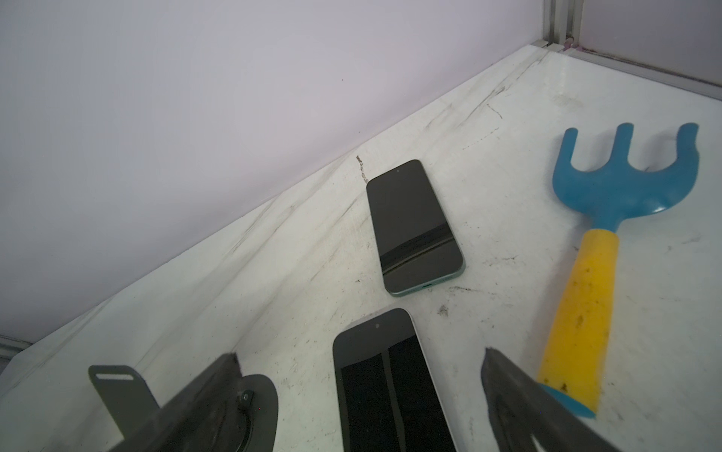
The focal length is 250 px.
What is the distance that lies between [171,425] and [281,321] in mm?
207

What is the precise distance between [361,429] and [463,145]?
0.899ft

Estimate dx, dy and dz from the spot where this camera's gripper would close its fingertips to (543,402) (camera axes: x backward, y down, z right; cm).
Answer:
(2.9, -0.6, 4.9)

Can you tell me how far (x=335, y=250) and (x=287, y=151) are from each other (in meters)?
0.206

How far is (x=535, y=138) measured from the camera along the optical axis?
0.253m

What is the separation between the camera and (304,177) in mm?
439

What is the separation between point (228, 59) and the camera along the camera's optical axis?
0.324 m

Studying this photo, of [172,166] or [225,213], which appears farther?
[225,213]

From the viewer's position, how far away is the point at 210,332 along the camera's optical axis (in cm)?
30.2

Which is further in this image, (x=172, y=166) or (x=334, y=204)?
(x=172, y=166)

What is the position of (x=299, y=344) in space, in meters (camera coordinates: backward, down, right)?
(-0.238, 0.108, -0.054)

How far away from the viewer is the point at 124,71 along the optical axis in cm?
31.2

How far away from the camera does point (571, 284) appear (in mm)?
153

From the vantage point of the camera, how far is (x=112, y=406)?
15.0cm

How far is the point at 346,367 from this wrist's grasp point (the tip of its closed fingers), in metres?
0.116

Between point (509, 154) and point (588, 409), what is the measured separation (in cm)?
20.5

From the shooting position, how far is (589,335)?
0.436 ft

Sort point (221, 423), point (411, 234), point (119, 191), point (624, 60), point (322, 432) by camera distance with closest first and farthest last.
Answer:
point (221, 423), point (322, 432), point (411, 234), point (624, 60), point (119, 191)

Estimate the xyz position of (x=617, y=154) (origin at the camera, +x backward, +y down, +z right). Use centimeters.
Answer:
(-18.4, -4.5, 19.1)

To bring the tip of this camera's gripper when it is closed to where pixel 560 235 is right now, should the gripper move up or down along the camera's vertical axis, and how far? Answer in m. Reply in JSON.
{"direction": "up", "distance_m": 0.040}

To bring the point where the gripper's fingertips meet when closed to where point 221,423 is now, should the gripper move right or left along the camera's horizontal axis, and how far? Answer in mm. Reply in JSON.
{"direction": "left", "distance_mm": 46}

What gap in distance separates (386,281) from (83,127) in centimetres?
44.4

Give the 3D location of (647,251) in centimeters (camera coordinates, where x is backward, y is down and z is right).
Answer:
(-16.1, 1.8, 18.6)

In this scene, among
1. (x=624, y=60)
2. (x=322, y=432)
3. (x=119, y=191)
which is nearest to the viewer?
(x=322, y=432)

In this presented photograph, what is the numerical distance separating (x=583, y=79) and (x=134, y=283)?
2.398 ft

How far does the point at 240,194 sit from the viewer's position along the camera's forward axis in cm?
44.6
